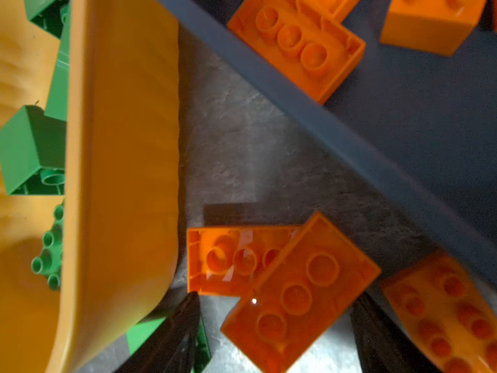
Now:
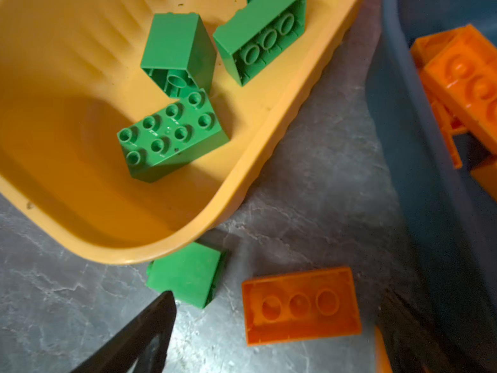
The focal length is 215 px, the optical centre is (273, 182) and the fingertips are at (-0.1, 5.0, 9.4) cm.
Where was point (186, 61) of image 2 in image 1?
[37, 159]
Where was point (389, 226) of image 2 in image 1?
[335, 166]
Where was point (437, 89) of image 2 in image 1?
out of view
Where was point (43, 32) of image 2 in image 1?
out of view
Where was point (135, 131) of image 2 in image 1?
[47, 254]
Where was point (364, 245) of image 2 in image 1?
[321, 203]
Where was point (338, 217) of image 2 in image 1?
[279, 195]
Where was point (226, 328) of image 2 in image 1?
out of view
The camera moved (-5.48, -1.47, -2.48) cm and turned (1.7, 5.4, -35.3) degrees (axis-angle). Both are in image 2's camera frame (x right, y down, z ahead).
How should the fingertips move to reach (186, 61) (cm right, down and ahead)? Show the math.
Same point in image 1: (37, 159)
Lens distortion: small
Corrected for the turn = (37, 159) rotated by (-1.7, -5.4, 35.3) degrees = (55, 12)
Parallax in x = 55 − 186 = -131 px
Pixels from centre = 55 − 273 = -218 px
Depth = (focal length × move right − pixels from centre × move ahead) / parallax = (215 × (-5.48) − (-218) × (-2.48)) / (-131) = (-1178.2 − 540.64) / (-131) = -1718.84 / (-131) = 13.1 cm
Right of the camera ≈ -5.3 cm
Down from the camera ≈ -6.9 cm
From the fingertips = (right, down, depth) − fingertips = (-5.3, -6.9, 13.1) − (-0.1, 5.0, 9.4) = (-5.2, -11.9, 3.7) cm
Would closing now pinch that exact spot? no
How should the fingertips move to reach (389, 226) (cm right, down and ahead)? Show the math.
Same point in image 1: (335, 166)
Lens distortion: small
Corrected for the turn = (335, 166) rotated by (-1.7, -5.4, 35.3) degrees = (311, 204)
Parallax in x = 311 − 389 = -78 px
Pixels from centre = 311 − 273 = 38 px
Depth = (focal length × move right − pixels from centre × move ahead) / parallax = (215 × (-5.48) − 38 × (-2.48)) / (-78) = (-1178.2 − (-94.24)) / (-78) = -1083.96 / (-78) = 13.9 cm
Right of the camera ≈ 7.5 cm
Down from the camera ≈ 2.7 cm
From the fingertips = (right, down, depth) − fingertips = (7.5, 2.7, 13.9) − (-0.1, 5.0, 9.4) = (7.6, -2.3, 4.5) cm
Would closing now pinch that exact spot? no
